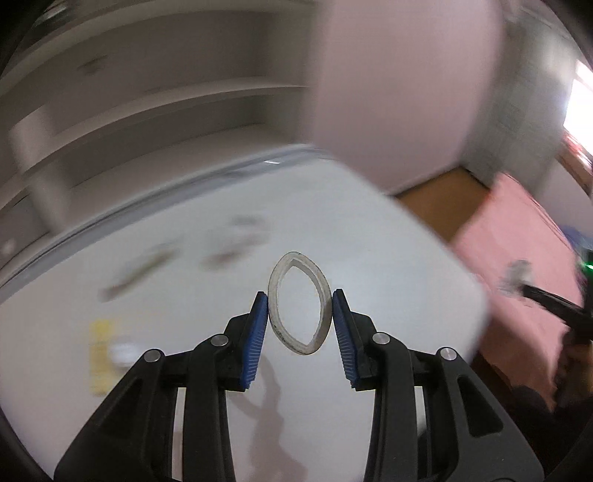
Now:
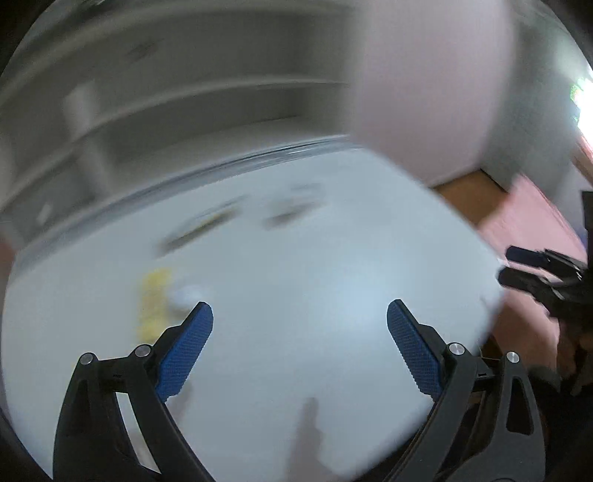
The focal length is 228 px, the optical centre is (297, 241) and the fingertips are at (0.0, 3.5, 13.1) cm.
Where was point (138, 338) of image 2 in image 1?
[90, 395]
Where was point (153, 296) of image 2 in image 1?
[99, 350]
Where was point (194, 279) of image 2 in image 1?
[136, 333]
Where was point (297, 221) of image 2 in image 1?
[240, 261]
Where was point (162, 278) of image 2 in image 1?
[105, 330]
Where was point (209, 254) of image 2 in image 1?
[148, 304]
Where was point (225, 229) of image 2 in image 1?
[165, 273]
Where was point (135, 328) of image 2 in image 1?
[86, 385]
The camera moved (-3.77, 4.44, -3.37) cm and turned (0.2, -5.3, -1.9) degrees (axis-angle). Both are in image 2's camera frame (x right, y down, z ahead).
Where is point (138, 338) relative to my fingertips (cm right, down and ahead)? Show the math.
In image 1: (90, 395)
Lens distortion: too large to triangulate
Depth ≈ 15.8 cm
Right of the camera ≈ -14.6 cm
Down from the camera ≈ 9.0 cm
Offset = (right, down, depth) − fingertips = (-14.6, 9.0, 15.8) − (0.0, 3.5, 13.1) = (-14.6, 5.5, 2.7) cm
Would closing now pinch that exact spot? no
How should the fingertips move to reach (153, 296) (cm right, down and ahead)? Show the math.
In image 1: (99, 350)
Lens distortion: too large to triangulate
Depth ≈ 19.0 cm
Right of the camera ≈ -14.4 cm
Down from the camera ≈ 5.5 cm
Offset = (right, down, depth) − fingertips = (-14.4, 5.5, 19.0) − (0.0, 3.5, 13.1) = (-14.4, 2.0, 5.9) cm
Would closing now pinch that exact spot? no
